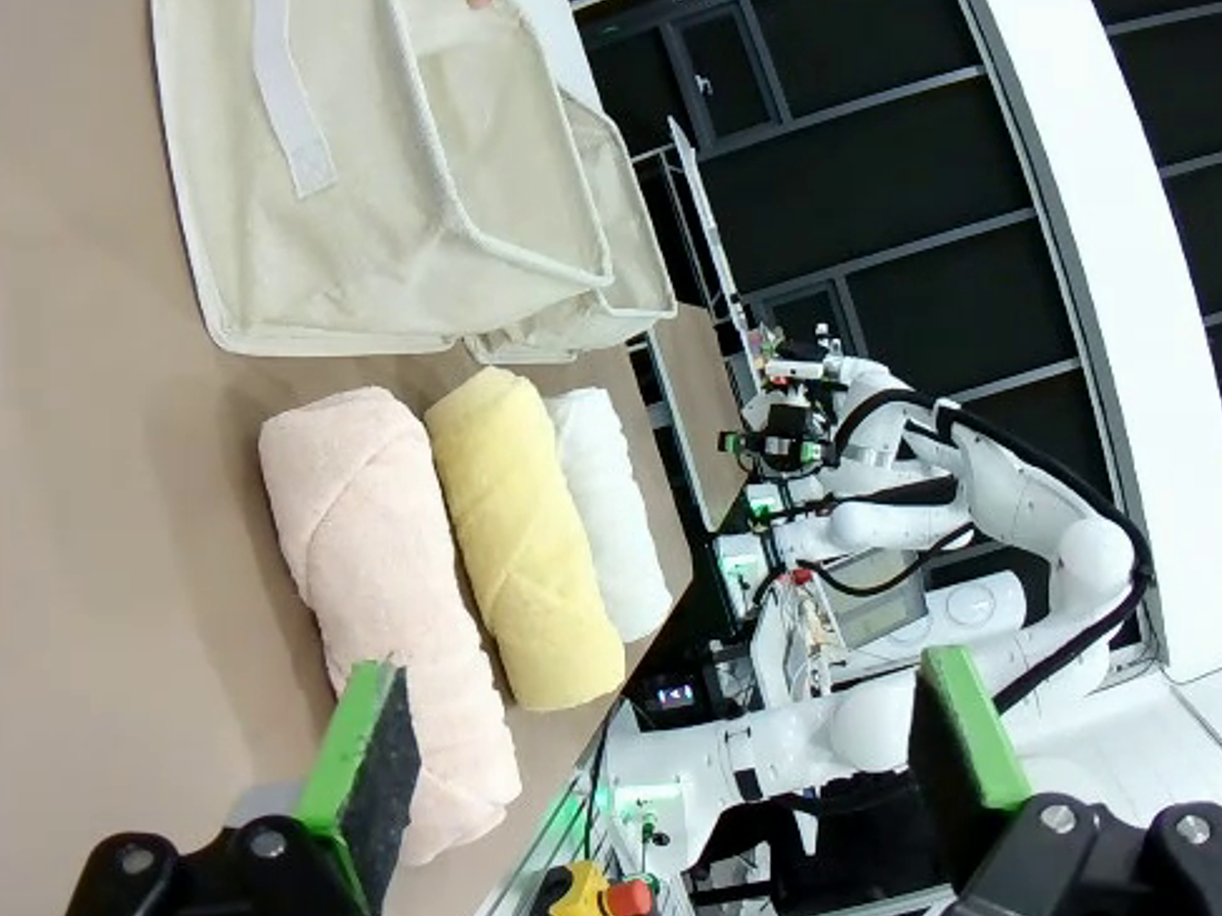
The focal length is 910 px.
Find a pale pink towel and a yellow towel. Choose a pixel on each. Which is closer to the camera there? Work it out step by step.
Pale pink towel: pixel (347, 470), depth ≈ 37.4 cm
Yellow towel: pixel (515, 520), depth ≈ 56.1 cm
Depths: 37.4 < 56.1
Closer to the camera: pale pink towel
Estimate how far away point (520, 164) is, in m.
0.64
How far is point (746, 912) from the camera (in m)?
3.10
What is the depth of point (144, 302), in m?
0.35
